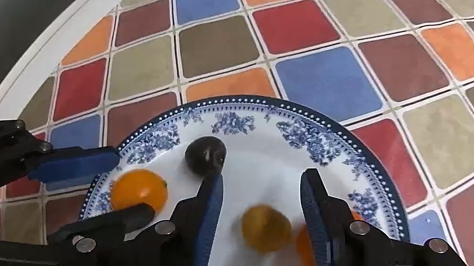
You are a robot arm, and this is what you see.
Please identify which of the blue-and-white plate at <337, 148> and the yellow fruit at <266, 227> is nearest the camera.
It's the yellow fruit.
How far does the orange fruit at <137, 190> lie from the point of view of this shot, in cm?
About 14.5 centimeters from the camera.
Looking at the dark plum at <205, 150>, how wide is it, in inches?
The dark plum at <205, 150>: about 1.0 inches.
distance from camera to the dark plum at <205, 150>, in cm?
16.2 centimeters from the camera.
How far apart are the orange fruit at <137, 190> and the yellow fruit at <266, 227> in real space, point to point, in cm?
Close to 7.8 centimeters.
